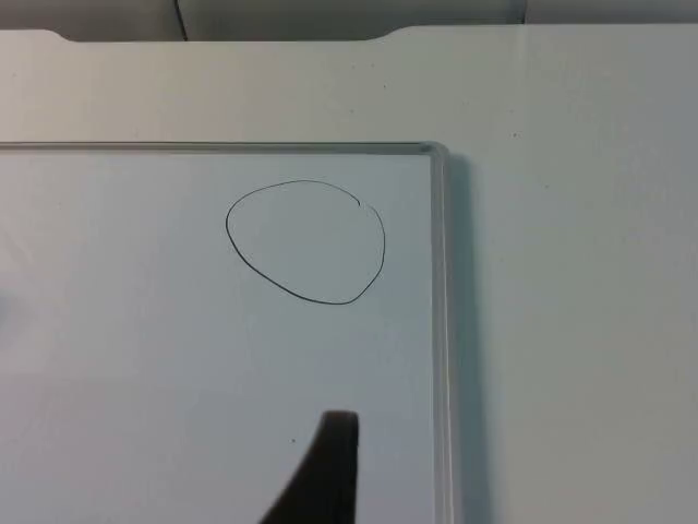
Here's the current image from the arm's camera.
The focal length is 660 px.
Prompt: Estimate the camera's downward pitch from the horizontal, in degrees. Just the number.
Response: 47

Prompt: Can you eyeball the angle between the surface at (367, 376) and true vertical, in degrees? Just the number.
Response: 88

